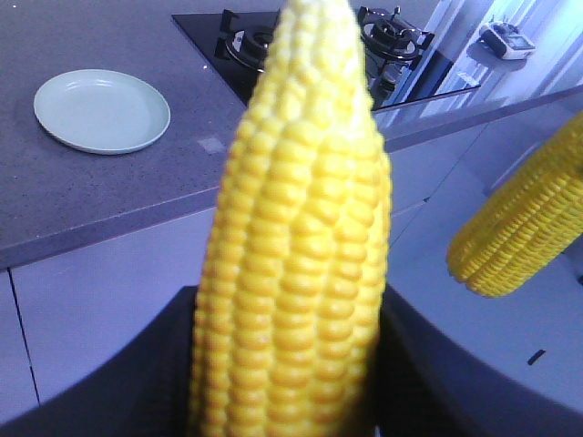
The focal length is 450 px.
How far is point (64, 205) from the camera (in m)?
0.59
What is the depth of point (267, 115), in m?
0.09
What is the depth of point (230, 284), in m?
0.09
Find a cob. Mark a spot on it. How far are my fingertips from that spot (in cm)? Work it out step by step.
Where the fingertips would meet: at (282, 308), depth ≈ 12.0 cm
Cob: at (294, 270), depth ≈ 8.7 cm
Forward = object depth - fingertip depth = 8.7 - 12.0 = -3.3 cm
Right of the fingertips ≈ 0.2 cm
Down from the fingertips ≈ -1.6 cm
Total distance = sqrt(forward^2 + right^2 + down^2) = sqrt((-3.3)^2 + 0.2^2 + (-1.6)^2) = 3.7 cm
